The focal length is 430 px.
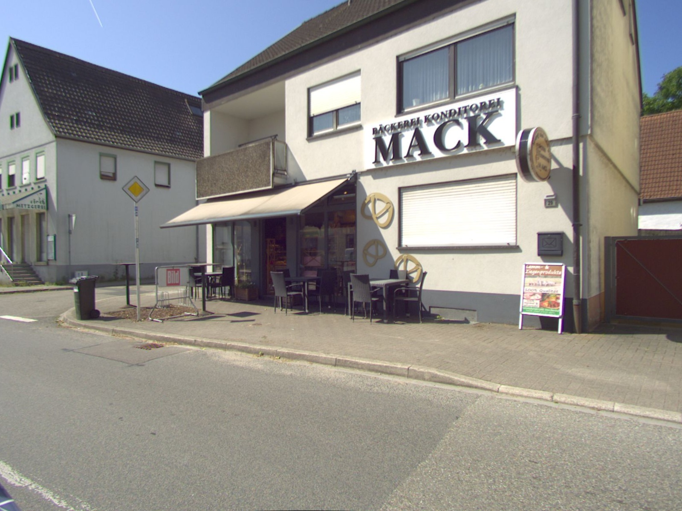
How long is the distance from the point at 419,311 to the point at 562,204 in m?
3.26

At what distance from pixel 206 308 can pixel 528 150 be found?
8.17 metres

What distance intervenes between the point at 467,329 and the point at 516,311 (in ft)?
3.28

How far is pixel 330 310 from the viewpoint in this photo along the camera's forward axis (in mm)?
10120

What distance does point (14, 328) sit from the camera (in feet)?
28.7

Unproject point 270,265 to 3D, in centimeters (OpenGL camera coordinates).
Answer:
(-208, -29, -1233)

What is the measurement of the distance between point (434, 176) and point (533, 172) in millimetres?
2413

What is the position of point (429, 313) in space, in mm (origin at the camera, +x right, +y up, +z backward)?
(1804, -1161, -8893)

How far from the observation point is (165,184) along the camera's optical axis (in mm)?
23433

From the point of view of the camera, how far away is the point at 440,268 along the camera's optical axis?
8747 mm

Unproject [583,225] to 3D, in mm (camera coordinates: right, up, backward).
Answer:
(3843, 465, -7092)

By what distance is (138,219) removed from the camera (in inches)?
871

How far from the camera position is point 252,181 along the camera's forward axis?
447 inches

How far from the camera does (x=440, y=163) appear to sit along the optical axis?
344 inches

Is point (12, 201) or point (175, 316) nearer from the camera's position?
point (175, 316)

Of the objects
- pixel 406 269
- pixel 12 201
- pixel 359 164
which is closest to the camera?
pixel 406 269

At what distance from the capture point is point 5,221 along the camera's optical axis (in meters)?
21.9

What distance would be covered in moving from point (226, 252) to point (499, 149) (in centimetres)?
895

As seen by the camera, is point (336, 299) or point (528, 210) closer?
point (528, 210)

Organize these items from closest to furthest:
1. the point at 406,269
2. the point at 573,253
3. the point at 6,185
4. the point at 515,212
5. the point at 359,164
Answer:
the point at 573,253
the point at 515,212
the point at 406,269
the point at 359,164
the point at 6,185

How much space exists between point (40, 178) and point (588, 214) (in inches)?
903

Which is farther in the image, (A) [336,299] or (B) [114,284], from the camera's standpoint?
(B) [114,284]

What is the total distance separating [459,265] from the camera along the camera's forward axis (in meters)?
8.52
